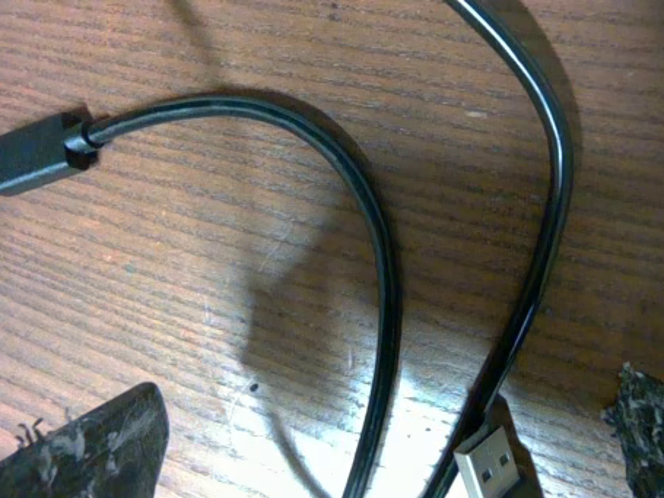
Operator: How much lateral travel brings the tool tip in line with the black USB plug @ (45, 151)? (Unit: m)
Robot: 0.083 left
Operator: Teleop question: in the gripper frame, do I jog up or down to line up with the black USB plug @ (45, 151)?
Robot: up
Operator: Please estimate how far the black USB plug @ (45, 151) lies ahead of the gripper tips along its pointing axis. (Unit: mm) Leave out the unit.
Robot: 43
